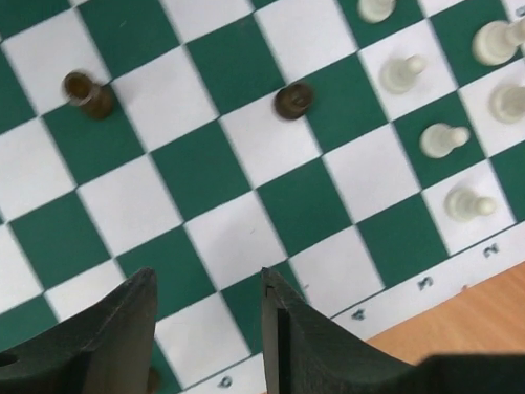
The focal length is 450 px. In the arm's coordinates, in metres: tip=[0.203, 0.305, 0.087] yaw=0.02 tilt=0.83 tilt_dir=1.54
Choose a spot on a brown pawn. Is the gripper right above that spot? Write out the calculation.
Brown pawn: at (89, 96)
Spot straight below the gripper: (205, 256)
Offset right in the image ≈ -0.047 m
Offset up in the image ≈ 0.067 m
Image right, in the arm's axes = (cos(yaw), sin(yaw)) = (cos(0.02), sin(0.02)) = (1.000, 0.020)
Image up, in the arm's axes = (-sin(yaw), cos(yaw)) = (-0.020, 1.000)
Move = offset right × image right + offset up × image up = -0.047 × (1.000, 0.020) + 0.067 × (-0.020, 1.000) = (-0.048, 0.066) m
Target = tip + move = (0.203, 0.305) + (-0.048, 0.066) = (0.155, 0.371) m
Distance to move = √((-0.048)² + 0.066²) = 0.082 m
Lined up (within 0.02 m)? 0.082 ≥ 0.02, so no
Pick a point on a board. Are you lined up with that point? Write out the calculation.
Board: at (24, 199)
Spot straight below the gripper: (205, 256)
Offset right in the image ≈ -0.084 m
Offset up in the image ≈ 0.027 m
Image right, in the arm's axes = (cos(yaw), sin(yaw)) = (cos(0.02), sin(0.02)) = (1.000, 0.020)
Image up, in the arm's axes = (-sin(yaw), cos(yaw)) = (-0.020, 1.000)
Move = offset right × image right + offset up × image up = -0.084 × (1.000, 0.020) + 0.027 × (-0.020, 1.000) = (-0.085, 0.025) m
Target = tip + move = (0.203, 0.305) + (-0.085, 0.025) = (0.118, 0.330) m
Distance to move = √((-0.085)² + 0.025²) = 0.089 m
Lined up (within 0.02 m)? 0.089 ≥ 0.02, so no
